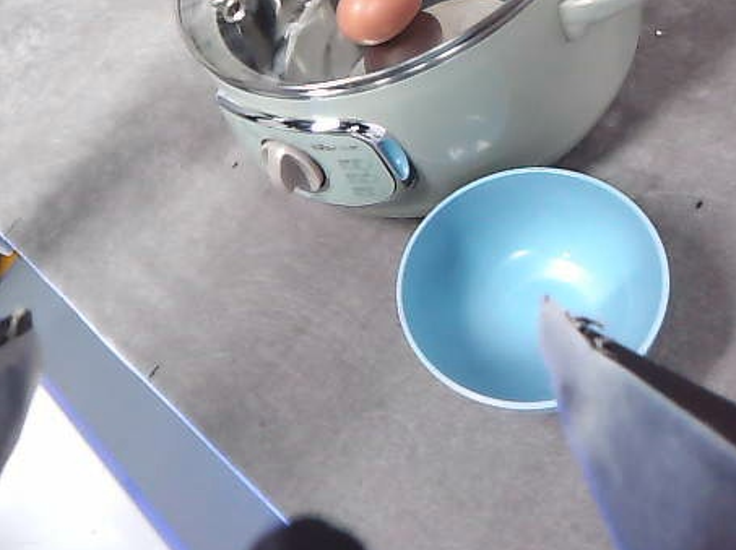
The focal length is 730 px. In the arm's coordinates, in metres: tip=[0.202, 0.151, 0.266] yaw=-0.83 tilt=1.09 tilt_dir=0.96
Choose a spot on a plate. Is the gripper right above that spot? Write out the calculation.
Plate: pixel (424, 289)
Spot straight below the gripper: below the image
Gap right in the image: about -0.017 m
Gap up in the image: about 0.133 m
Image right, in the arm's axes = (cos(yaw), sin(yaw)) = (cos(-0.83), sin(-0.83)) = (0.675, -0.738)
Image up, in the arm's axes = (-sin(yaw), cos(yaw)) = (0.738, 0.675)
Move = gap right * image right + gap up * image up = -0.017 * (0.675, -0.738) + 0.133 * (0.738, 0.675) = (0.087, 0.102) m
Goal = tip + move = (0.202, 0.151) + (0.087, 0.102) = (0.289, 0.253) m
Length of the move = sqrt(0.087^2 + 0.102^2) = 0.134 m
Lined up (within 0.02 m)? 0.134 >= 0.02, so no
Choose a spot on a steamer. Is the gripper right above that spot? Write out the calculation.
Steamer: pixel (478, 127)
Spot straight below the gripper: below the image
Gap right in the image: about 0.029 m
Gap up in the image: about 0.182 m
Image right, in the arm's axes = (cos(yaw), sin(yaw)) = (cos(-0.83), sin(-0.83)) = (0.675, -0.738)
Image up, in the arm's axes = (-sin(yaw), cos(yaw)) = (0.738, 0.675)
Move = gap right * image right + gap up * image up = 0.029 * (0.675, -0.738) + 0.182 * (0.738, 0.675) = (0.154, 0.101) m
Goal = tip + move = (0.202, 0.151) + (0.154, 0.101) = (0.356, 0.252) m
Length of the move = sqrt(0.154^2 + 0.101^2) = 0.184 m
Lined up (within 0.02 m)? 0.184 >= 0.02, so no
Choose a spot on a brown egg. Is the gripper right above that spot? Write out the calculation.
Brown egg: pixel (380, 2)
Spot straight below the gripper: below the image
Gap right in the image: about -0.011 m
Gap up in the image: about 0.296 m
Image right, in the arm's axes = (cos(yaw), sin(yaw)) = (cos(-0.83), sin(-0.83)) = (0.675, -0.738)
Image up, in the arm's axes = (-sin(yaw), cos(yaw)) = (0.738, 0.675)
Move = gap right * image right + gap up * image up = -0.011 * (0.675, -0.738) + 0.296 * (0.738, 0.675) = (0.211, 0.208) m
Goal = tip + move = (0.202, 0.151) + (0.211, 0.208) = (0.413, 0.359) m
Length of the move = sqrt(0.211^2 + 0.208^2) = 0.296 m
Lined up (within 0.02 m)? 0.296 >= 0.02, so no
